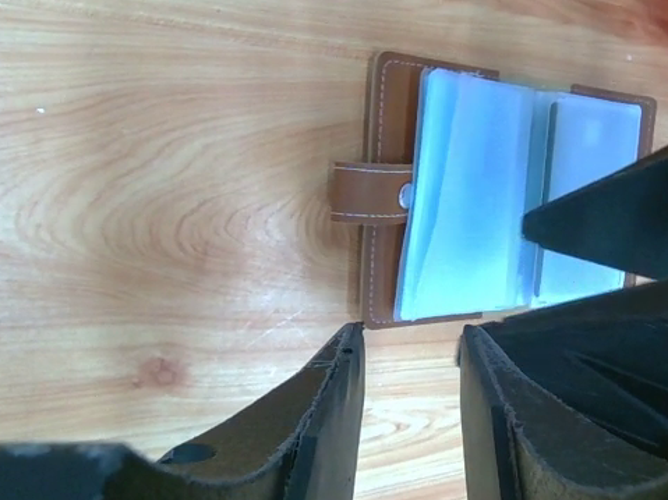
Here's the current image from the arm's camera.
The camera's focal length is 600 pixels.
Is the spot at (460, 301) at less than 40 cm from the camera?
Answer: Yes.
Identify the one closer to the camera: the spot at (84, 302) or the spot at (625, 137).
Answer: It's the spot at (84, 302).
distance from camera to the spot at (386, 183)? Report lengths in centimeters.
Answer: It's roughly 22.3 cm from the lens.
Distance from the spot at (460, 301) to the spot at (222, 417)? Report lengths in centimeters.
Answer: It's about 10.1 cm.
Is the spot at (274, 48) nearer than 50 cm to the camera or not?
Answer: Yes.
